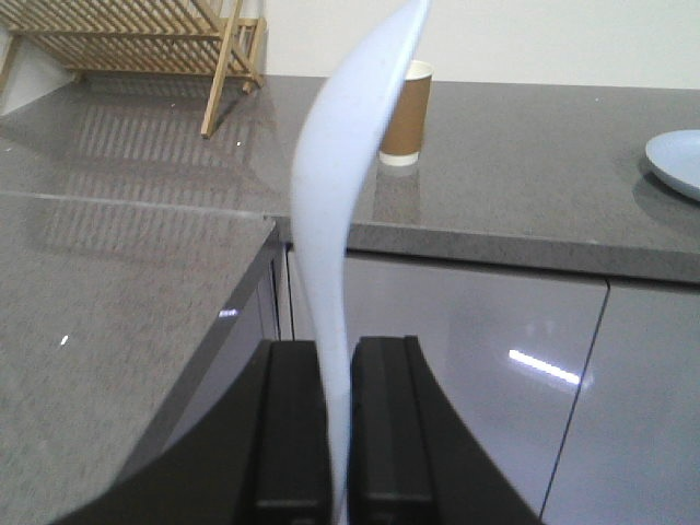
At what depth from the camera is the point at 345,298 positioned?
73.8cm

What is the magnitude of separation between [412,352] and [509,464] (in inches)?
33.14

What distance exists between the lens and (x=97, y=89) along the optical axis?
44.84 inches

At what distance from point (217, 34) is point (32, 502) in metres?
0.769

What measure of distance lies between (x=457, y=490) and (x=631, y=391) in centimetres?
76.9

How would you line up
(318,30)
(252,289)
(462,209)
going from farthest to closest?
(318,30) → (462,209) → (252,289)

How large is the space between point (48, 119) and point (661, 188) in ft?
3.266

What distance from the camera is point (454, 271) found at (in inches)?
26.84

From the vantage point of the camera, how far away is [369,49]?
0.107 meters

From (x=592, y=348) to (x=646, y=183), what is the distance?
0.233 m

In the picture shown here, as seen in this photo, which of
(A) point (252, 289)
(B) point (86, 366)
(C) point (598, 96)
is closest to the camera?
(B) point (86, 366)

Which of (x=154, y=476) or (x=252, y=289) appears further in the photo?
(x=252, y=289)

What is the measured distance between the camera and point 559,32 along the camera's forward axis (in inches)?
41.45

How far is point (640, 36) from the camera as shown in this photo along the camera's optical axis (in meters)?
1.027

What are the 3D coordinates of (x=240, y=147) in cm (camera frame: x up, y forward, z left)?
(15.2, 87.2, 15.7)

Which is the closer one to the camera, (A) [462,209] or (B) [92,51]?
(A) [462,209]

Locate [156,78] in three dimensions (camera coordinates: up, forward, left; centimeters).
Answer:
(35.9, 119.7, 39.7)

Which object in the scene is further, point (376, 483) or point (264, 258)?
point (264, 258)

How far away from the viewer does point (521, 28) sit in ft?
3.493

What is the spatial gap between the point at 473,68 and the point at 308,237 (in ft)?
3.664

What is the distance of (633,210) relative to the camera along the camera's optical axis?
0.671m

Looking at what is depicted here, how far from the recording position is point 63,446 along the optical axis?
0.406 meters

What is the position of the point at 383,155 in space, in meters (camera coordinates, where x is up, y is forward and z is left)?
(0.125, 0.792, -0.067)
